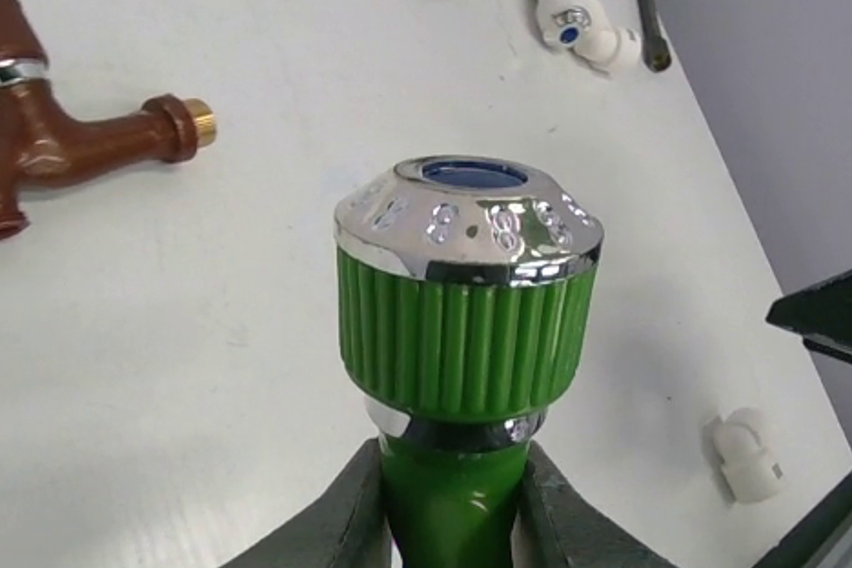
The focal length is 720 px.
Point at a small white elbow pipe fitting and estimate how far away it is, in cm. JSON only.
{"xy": [574, 22], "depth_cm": 53.7}
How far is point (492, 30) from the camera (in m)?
0.51
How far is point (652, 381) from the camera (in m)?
0.50
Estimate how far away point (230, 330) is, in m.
0.30
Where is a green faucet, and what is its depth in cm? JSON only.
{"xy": [468, 255], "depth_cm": 9.2}
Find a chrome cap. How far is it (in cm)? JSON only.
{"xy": [441, 219], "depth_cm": 9.4}
